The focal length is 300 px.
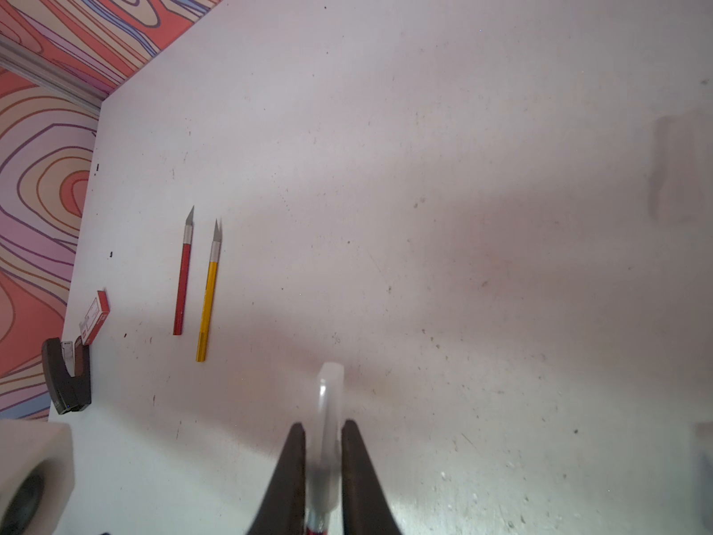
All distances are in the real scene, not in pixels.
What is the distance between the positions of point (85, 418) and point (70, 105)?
53.6cm

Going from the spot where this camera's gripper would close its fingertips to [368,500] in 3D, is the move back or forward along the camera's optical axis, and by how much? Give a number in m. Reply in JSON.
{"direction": "back", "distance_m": 0.030}

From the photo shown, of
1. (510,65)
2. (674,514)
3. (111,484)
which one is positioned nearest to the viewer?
(674,514)

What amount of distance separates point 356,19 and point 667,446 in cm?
32.0

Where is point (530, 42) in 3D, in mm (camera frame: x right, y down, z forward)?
(102, -125, 189)

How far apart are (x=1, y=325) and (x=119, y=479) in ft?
1.210

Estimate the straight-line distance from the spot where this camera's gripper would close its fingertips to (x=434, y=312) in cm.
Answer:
11.4

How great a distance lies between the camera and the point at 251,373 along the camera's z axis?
0.830ft

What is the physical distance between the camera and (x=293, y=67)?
0.933ft

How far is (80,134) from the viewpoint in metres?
0.535

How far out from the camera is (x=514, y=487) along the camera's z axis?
0.525 feet

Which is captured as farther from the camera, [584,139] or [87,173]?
[87,173]

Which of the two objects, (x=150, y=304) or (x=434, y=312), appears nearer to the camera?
(x=434, y=312)

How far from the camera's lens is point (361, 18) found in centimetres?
25.4

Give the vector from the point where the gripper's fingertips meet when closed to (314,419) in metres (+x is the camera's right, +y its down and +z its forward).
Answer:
(-0.023, 0.053, 0.123)

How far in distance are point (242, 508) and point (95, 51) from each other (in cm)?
69.5

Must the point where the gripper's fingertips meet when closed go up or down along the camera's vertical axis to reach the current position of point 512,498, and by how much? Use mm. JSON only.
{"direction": "down", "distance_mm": 58}

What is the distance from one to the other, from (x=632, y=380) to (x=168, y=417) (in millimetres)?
369

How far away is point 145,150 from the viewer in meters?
0.411

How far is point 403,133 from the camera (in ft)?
0.721

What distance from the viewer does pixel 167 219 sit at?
1.162 feet

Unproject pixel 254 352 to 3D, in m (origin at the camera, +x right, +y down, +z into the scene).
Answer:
(-0.090, 0.069, 0.254)

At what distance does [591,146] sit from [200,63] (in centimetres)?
42.9

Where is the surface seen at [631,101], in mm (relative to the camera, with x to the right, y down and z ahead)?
(136, -77, 164)

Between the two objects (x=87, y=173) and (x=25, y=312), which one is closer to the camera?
(x=25, y=312)

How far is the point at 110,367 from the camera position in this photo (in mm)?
368

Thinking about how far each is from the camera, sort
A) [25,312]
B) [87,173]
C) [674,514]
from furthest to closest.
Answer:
[87,173] > [25,312] > [674,514]
